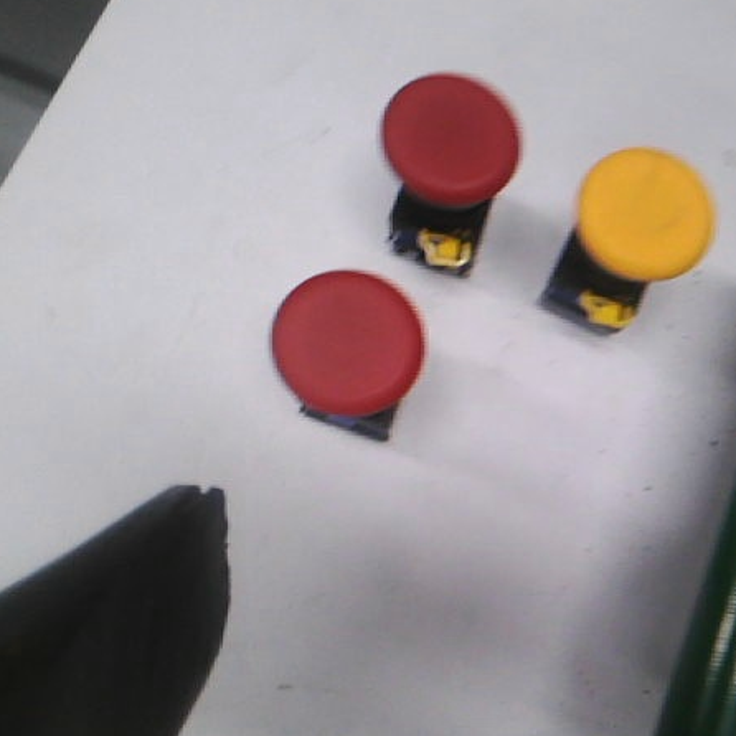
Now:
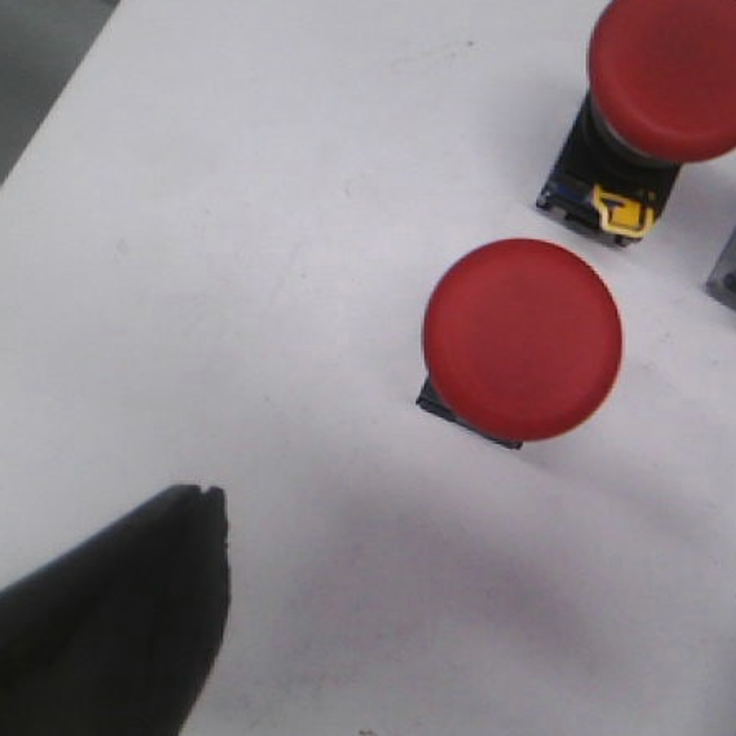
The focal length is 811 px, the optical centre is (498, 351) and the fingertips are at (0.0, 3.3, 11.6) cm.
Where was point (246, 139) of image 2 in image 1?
[149, 219]
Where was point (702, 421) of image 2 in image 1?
[545, 410]
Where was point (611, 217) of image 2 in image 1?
[437, 252]
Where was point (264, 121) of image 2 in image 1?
[163, 204]
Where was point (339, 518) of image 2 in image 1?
[249, 515]
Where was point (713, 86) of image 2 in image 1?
[474, 149]
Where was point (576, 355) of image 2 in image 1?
[387, 350]
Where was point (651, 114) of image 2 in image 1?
[433, 174]
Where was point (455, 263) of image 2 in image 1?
[290, 292]
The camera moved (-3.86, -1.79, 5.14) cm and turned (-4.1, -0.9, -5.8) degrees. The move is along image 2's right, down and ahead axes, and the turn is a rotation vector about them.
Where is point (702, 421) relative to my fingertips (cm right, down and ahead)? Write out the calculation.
Match in image 1: (545, 410)
Lens distortion: small
With the camera's turn undone = (545, 410) rotated by (4.1, 0.9, 5.8) degrees = (554, 357)
Shift in x = 554 − 702 = -148 px
Pixels from centre = 554 − 498 = 56 px
Depth = (focal length × move right − pixels from centre × move ahead) / shift = (811 × (-3.86) − 56 × 5.14) / (-148) = (-3130.46 − 287.84) / (-148) = -3418.3 / (-148) = 23.1 cm
Right of the camera = (x − centre x) × depth / focal length = (702 − 498) × 23.1 / 811 = 5.8 cm
Down from the camera = (y − centre y) × depth / focal length = (421 − 351) × 23.1 / 811 = 2.0 cm
Offset = (right, down, depth) − fingertips = (5.8, 2.0, 23.1) − (0.0, 3.3, 11.6) = (5.8, -1.3, 11.5) cm
If I closed now, would that point be between the fingertips? no
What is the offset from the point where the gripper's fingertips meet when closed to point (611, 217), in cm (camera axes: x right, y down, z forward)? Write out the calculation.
Match in image 1: (437, 252)
Lens distortion: small
With the camera's turn undone = (437, 252) rotated by (4.1, 0.9, 5.8) degrees = (463, 188)
Shift in x = 463 − 611 = -148 px
Pixels from centre = 463 − 498 = -35 px
Depth = (focal length × move right − pixels from centre × move ahead) / shift = (811 × (-3.86) − (-35) × 5.14) / (-148) = (-3130.46 − (-179.9)) / (-148) = -2950.56 / (-148) = 19.9 cm
Right of the camera = (x − centre x) × depth / focal length = (611 − 498) × 19.9 / 811 = 2.8 cm
Down from the camera = (y − centre y) × depth / focal length = (217 − 351) × 19.9 / 811 = -3.3 cm
Offset = (right, down, depth) − fingertips = (2.8, -3.3, 19.9) − (0.0, 3.3, 11.6) = (2.8, -6.6, 8.3) cm
If I closed now, would that point be between the fingertips? no
